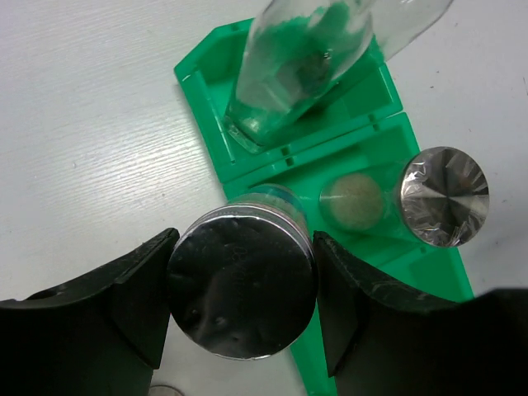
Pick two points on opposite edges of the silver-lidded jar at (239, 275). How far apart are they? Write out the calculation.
Physical size ~ 5.2 cm
Opposite edges: (168, 290), (313, 261)
Size in pixels = sqrt((313 - 168)**2 + (290 - 261)**2) = 148 px
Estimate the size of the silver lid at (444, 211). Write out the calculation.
Physical size ~ 6.7 cm
Opposite edges: (444, 147), (444, 246)
Size in pixels = 246 - 147 = 99 px
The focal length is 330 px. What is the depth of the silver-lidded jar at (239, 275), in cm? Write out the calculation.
Distance from the camera = focal length * physical size / size in pixels = 330 * 5.2 / 148 = 11.6 cm
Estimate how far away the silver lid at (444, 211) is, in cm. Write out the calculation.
Distance from the camera = focal length * physical size / size in pixels = 330 * 6.7 / 99 = 22.3 cm
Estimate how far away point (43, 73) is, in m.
0.311
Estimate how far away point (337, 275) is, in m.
0.102
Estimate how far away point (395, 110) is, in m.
0.296
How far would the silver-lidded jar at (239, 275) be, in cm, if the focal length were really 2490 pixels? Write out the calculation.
Distance from the camera = focal length * physical size / size in pixels = 2490 * 5.2 / 148 = 87.5 cm
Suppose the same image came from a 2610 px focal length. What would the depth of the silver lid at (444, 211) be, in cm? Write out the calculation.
Distance from the camera = focal length * physical size / size in pixels = 2610 * 6.7 / 99 = 176.6 cm
